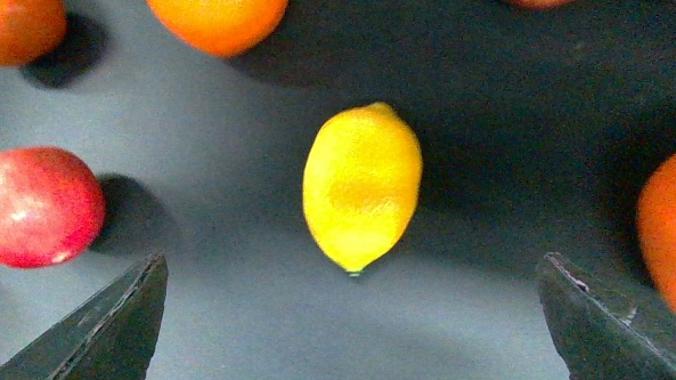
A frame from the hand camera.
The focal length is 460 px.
If tape were laid horizontally from the left edge of the picture, which would it reach using less tape, the red apple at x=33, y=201 or the lemon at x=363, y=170?
Answer: the red apple
Does the left side of the frame lie nearer to the red apple than the right side does?
Answer: yes
